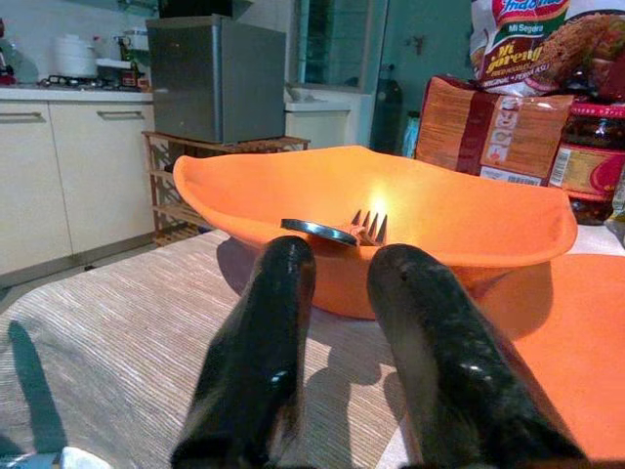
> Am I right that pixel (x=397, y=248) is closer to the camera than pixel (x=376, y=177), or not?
yes
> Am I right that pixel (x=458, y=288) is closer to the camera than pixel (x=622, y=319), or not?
yes
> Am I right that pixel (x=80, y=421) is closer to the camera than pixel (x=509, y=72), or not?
yes
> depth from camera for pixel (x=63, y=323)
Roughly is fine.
About 18 cm from the camera.
